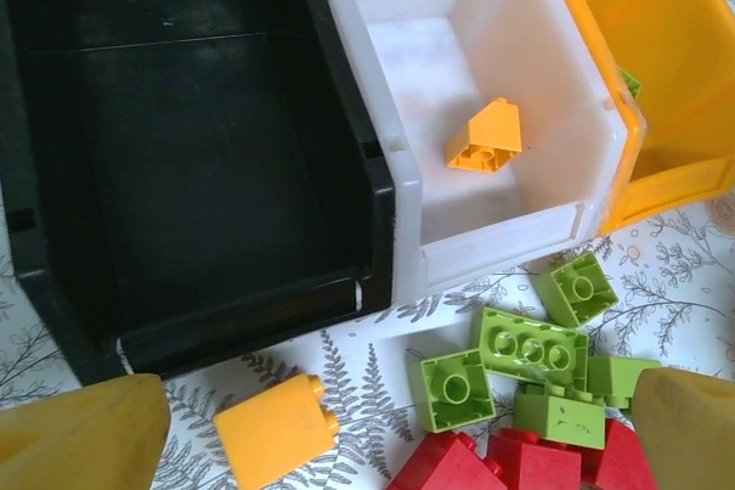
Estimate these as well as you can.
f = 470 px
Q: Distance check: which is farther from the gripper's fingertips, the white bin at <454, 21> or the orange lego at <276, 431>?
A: white bin
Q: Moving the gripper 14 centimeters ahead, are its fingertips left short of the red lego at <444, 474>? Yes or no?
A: No
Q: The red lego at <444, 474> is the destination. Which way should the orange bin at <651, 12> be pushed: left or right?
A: left
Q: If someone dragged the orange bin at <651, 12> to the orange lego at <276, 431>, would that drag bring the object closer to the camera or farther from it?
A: closer
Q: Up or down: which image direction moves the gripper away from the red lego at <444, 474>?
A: up
